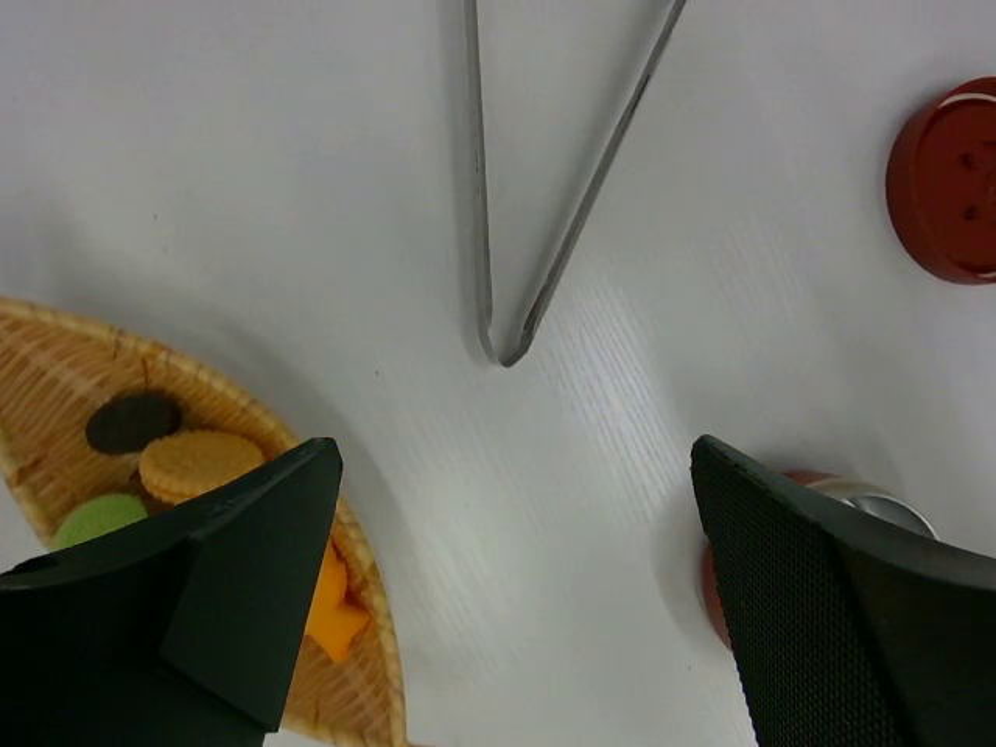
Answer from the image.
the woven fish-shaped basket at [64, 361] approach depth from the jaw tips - 3.1 inches.
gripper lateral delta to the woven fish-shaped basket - Left 7.1 inches.
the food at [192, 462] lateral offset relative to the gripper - Left 5.1 inches.
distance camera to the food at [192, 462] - 9.7 inches.
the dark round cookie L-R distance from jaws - Left 6.2 inches.
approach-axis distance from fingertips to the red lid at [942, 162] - 9.3 inches.
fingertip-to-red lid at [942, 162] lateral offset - Right 9.7 inches.
